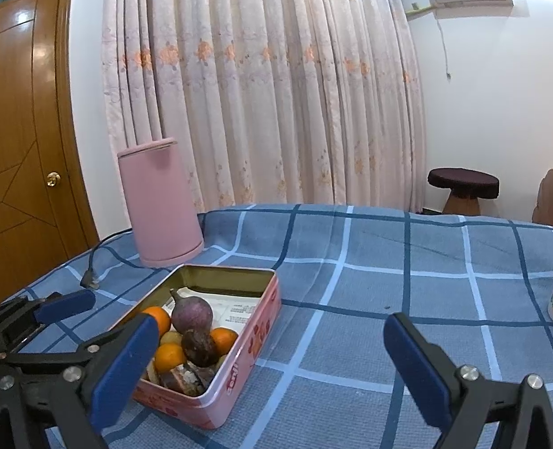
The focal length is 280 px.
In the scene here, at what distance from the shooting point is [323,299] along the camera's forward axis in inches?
13.36

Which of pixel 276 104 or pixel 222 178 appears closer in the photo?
pixel 222 178

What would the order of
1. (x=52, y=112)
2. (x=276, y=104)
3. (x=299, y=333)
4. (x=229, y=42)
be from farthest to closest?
(x=276, y=104) → (x=229, y=42) → (x=52, y=112) → (x=299, y=333)

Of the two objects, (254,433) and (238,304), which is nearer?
(254,433)

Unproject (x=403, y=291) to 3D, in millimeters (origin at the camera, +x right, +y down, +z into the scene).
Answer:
(171, 88, 331)

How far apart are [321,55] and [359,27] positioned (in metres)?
0.553

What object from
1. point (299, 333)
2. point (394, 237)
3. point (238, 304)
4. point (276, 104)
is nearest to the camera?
point (299, 333)

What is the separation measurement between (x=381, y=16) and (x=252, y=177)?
1764 millimetres

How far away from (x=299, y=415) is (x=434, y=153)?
2.666 m

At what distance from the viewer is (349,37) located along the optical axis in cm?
147.2

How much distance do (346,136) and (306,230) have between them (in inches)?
52.92

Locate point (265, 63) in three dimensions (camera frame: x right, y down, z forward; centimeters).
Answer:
(-4.8, -80.7, 119.6)

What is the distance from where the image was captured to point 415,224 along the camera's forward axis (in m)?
0.419

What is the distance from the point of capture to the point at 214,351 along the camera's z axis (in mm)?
225

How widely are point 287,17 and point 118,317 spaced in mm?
1597

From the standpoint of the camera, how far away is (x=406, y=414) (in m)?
0.169

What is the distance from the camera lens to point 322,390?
0.210 meters

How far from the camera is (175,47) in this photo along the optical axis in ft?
3.039

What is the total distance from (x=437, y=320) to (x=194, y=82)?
1214 millimetres

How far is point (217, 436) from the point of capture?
0.559ft

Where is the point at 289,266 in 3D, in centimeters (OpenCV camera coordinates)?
(2.2, 6.7, 43.7)

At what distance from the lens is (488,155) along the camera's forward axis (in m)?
1.832

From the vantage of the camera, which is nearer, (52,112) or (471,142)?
(52,112)
